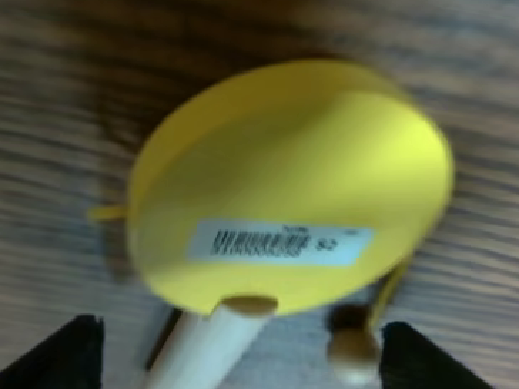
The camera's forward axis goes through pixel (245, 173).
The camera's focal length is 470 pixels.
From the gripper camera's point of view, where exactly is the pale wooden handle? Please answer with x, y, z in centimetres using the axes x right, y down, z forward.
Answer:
-0.9, 3.9, 9.3
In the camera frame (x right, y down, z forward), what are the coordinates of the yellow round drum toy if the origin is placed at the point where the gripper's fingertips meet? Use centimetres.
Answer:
0.8, -3.0, -3.0
